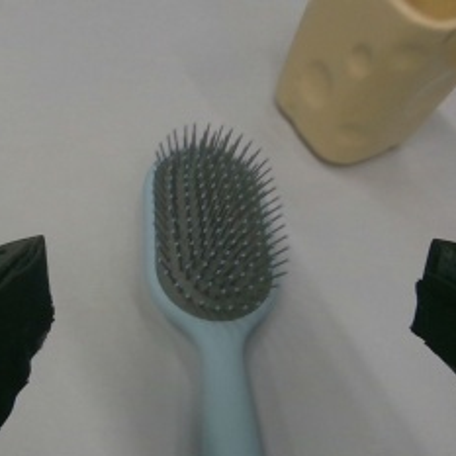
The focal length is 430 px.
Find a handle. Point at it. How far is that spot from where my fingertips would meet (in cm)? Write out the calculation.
Where the fingertips would meet: at (222, 259), depth ~ 11.2 cm
Handle: at (231, 439), depth ~ 18.0 cm
Forward = object depth - fingertip depth = 18.0 - 11.2 = 6.8 cm
Right of the fingertips ~ 0.9 cm
Down from the fingertips ~ 8.0 cm
Total distance = sqrt(forward**2 + right**2 + down**2) = sqrt(6.8**2 + 0.9**2 + 8.0**2) = 10.5 cm
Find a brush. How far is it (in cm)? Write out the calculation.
Location: (214, 261)
Edge pixels: (153, 298), (274, 298)
Size in pixels = 274 - 153 = 121 px
True size ~ 6.2 cm
Distance = focal length * true size / size in pixels = 430 * 6.2 / 121 = 22.0 cm
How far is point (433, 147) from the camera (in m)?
0.32
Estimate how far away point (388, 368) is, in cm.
22.6
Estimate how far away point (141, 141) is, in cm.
27.6
